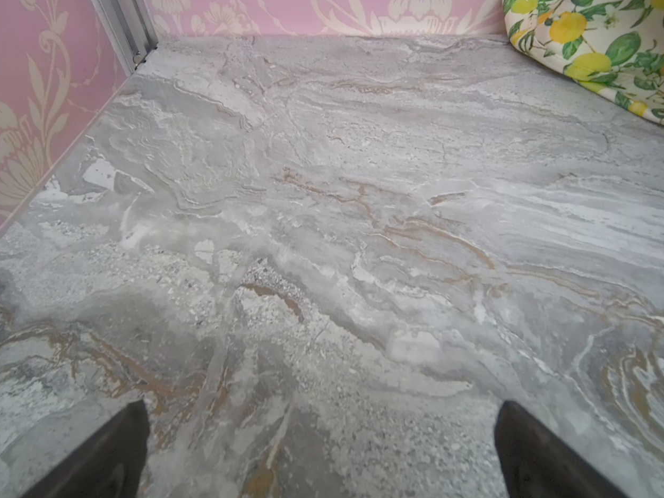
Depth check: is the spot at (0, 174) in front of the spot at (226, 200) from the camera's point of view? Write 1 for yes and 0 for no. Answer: 0
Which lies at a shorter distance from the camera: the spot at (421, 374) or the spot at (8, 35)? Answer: the spot at (421, 374)
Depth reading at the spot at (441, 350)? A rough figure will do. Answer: roughly 169 millimetres
